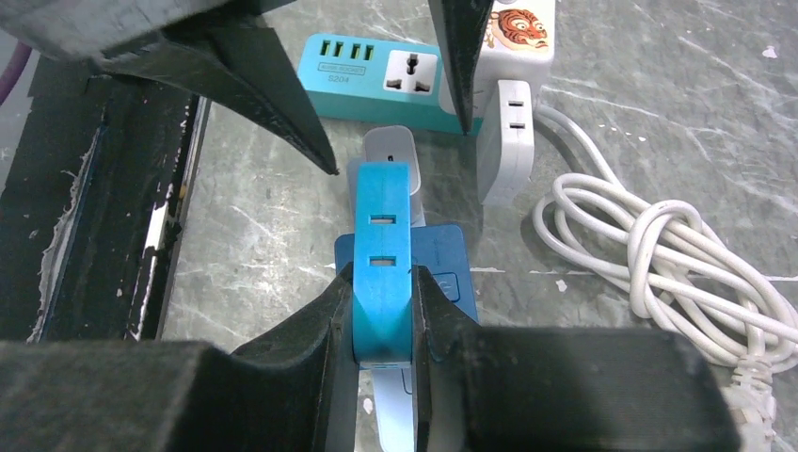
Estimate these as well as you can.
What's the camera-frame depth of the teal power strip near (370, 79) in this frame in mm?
279 millimeters

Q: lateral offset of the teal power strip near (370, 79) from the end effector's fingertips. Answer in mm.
20 millimeters left

